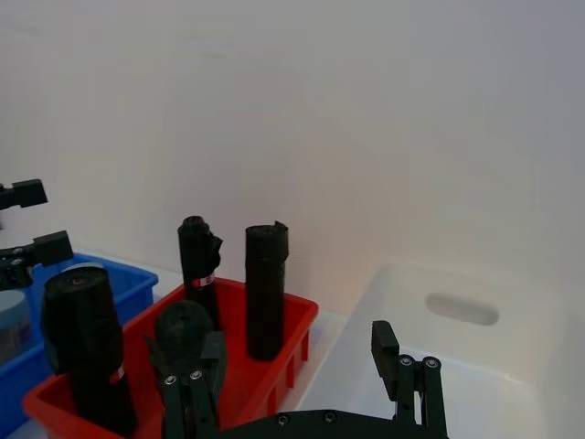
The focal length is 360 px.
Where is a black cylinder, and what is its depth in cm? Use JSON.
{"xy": [267, 241], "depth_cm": 37.7}
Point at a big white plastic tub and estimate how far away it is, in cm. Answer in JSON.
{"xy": [508, 345], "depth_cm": 40.5}
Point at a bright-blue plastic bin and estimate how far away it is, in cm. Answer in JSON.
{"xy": [23, 372], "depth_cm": 32.4}
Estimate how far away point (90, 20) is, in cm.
53.2
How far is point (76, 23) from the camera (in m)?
0.542
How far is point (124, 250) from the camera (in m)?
0.660
